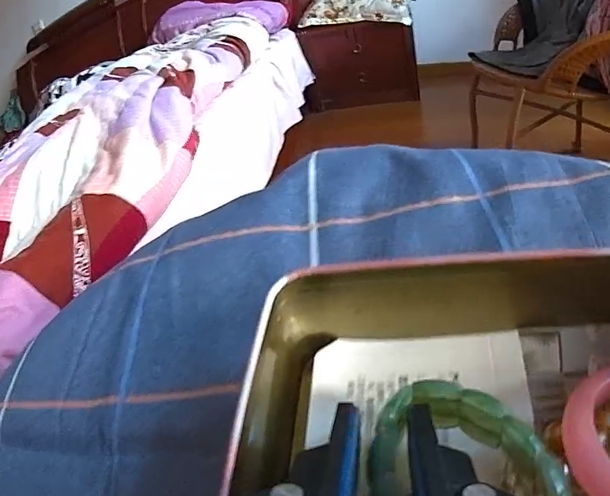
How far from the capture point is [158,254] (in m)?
0.230

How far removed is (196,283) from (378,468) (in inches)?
5.43

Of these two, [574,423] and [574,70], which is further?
[574,70]

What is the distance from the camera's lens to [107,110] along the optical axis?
0.735 metres

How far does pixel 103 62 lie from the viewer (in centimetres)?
182.2

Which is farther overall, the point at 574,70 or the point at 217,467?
the point at 574,70

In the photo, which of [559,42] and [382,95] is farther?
[382,95]

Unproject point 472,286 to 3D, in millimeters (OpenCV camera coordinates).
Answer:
(56, 12, 129)

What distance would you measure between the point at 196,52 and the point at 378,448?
1191mm

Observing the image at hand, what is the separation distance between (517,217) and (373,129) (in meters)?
1.621

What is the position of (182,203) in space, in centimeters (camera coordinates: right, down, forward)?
(-22.9, -8.8, 74.3)

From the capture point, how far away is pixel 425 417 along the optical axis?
0.099 m

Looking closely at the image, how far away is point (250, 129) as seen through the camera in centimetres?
113.4

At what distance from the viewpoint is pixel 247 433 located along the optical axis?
105 millimetres

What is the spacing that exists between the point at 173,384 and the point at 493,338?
134 millimetres

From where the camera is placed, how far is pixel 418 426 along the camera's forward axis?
0.312 feet

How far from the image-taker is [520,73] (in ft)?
2.906

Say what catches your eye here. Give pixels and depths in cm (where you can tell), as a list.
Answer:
- nightstand [359, 51]: 174.8 cm
- green jade bangle [460, 400]
- gold metal tin [285, 366]: 13.4 cm
- wicker chair [560, 78]: 77.9 cm
- blue checked cloth [137, 366]: 17.7 cm
- bed [111, 152]: 63.5 cm
